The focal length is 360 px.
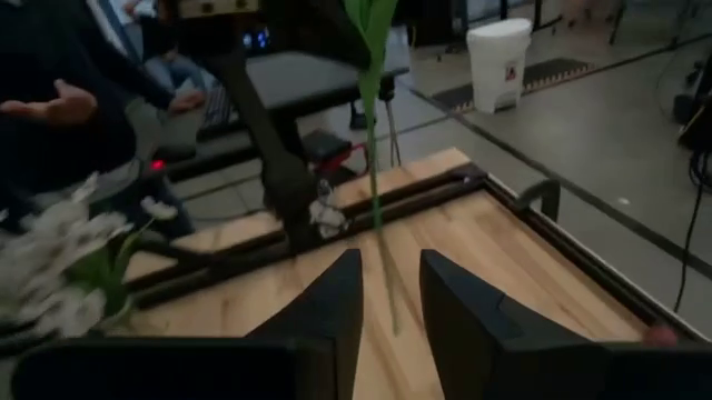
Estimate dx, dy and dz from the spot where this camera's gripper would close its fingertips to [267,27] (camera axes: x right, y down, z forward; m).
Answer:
(-0.069, -0.130, 0.121)

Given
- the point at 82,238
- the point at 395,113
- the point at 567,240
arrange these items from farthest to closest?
the point at 395,113 → the point at 567,240 → the point at 82,238

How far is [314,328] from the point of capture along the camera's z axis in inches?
2.41

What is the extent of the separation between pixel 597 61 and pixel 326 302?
4.144 m

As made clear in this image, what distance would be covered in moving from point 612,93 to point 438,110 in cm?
131.7

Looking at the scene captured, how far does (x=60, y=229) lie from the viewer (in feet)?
1.088

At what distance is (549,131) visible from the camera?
8.165ft

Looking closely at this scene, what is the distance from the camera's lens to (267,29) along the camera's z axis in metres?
0.237

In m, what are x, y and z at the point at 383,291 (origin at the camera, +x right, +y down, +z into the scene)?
(0.037, 0.138, 0.557)

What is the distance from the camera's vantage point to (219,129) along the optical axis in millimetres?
1047

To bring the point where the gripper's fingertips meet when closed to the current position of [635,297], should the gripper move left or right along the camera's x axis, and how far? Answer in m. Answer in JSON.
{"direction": "right", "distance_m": 0.339}

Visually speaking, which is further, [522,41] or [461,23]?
[461,23]

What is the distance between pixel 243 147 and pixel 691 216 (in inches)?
77.37

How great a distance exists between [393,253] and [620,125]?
252.2 cm

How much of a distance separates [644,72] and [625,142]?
123.5 cm

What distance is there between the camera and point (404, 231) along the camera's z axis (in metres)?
0.658

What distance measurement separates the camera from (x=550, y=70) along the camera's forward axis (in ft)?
11.018

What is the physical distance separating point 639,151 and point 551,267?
2.133 meters

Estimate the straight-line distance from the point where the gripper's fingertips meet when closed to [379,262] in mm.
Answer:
505

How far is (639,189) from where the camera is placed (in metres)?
1.853

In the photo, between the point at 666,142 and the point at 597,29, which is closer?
the point at 666,142

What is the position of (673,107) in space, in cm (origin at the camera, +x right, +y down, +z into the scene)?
(209.1, -63.0, 238.1)

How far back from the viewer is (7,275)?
0.309 metres

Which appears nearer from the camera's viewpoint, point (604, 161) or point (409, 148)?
point (604, 161)

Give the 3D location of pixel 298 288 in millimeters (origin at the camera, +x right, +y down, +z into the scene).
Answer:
(-99, 142, 594)

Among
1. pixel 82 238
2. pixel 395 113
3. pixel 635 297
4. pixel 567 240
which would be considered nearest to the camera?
pixel 82 238

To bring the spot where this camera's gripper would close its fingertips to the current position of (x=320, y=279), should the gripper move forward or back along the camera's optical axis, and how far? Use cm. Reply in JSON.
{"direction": "back", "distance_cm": 2.6}
